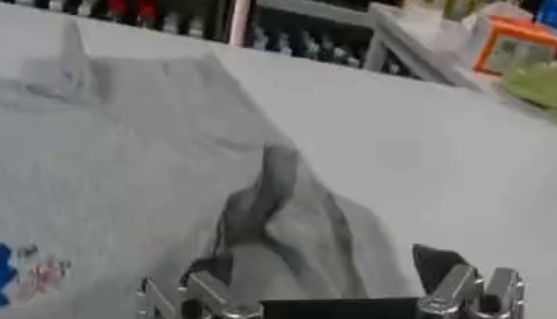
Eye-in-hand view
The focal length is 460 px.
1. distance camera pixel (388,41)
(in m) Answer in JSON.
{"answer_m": 1.096}
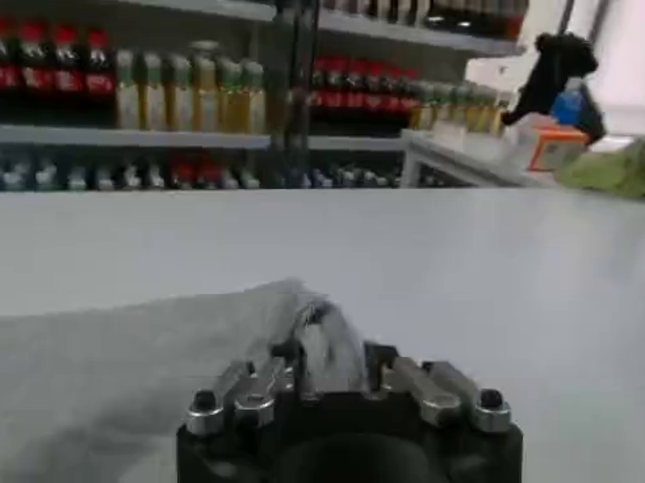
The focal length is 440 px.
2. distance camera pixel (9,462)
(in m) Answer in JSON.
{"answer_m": 0.186}
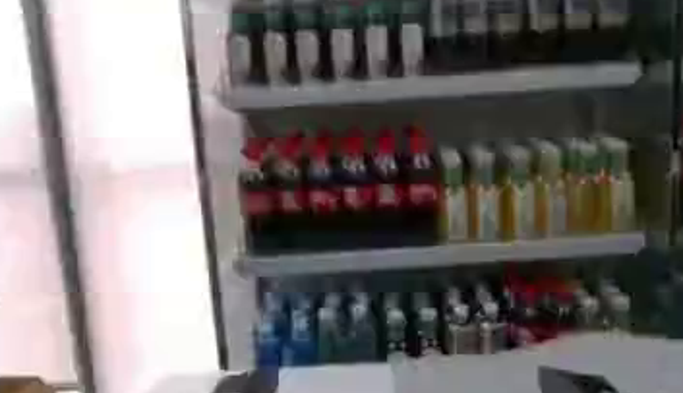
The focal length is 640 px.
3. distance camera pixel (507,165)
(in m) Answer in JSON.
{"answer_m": 1.378}
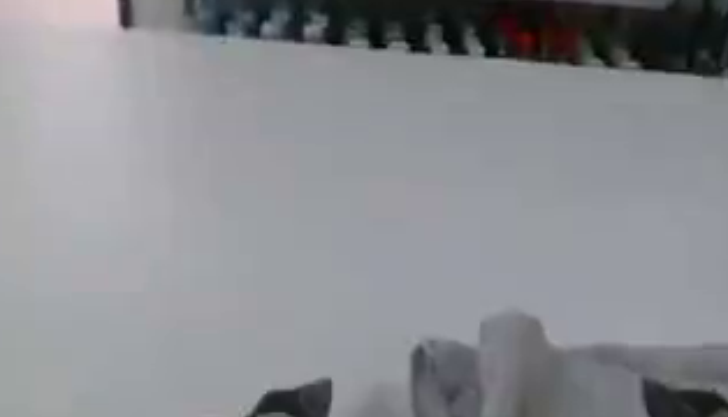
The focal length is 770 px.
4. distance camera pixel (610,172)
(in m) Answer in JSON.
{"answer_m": 0.433}
